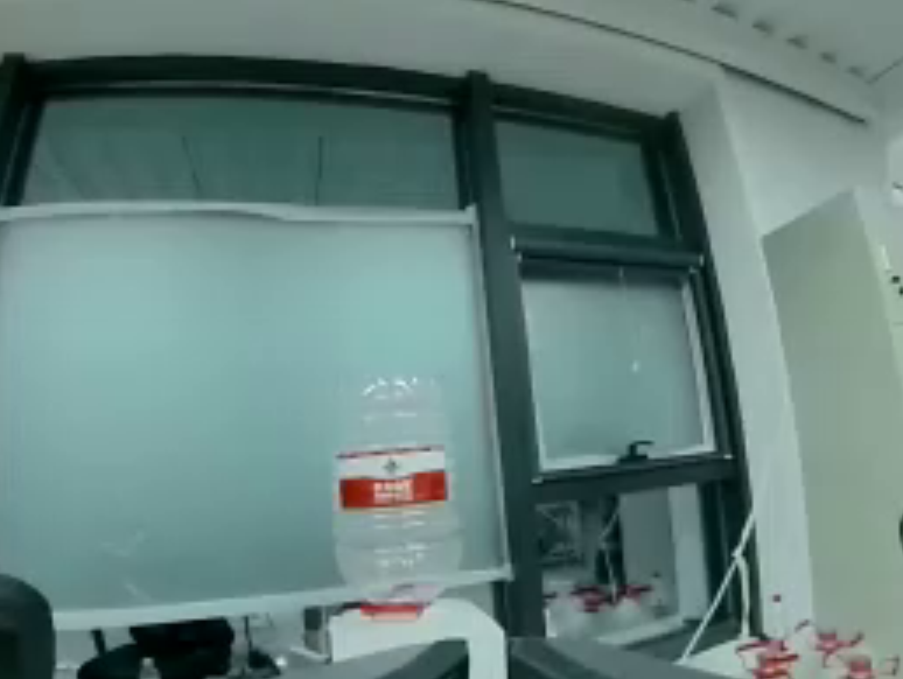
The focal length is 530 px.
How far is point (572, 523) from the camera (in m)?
2.16
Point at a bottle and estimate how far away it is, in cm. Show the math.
Position in the image: (397, 540)
Edges: (385, 379), (403, 605)
Apparent span = √((403 - 385)² + (605 - 379)²) = 227 px
Real span ≈ 40.5 cm
Distance from the camera = focal length · real span / apparent span = 530 · 40.5 / 227 = 94.6 cm
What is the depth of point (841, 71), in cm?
216.7
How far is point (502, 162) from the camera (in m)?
1.90
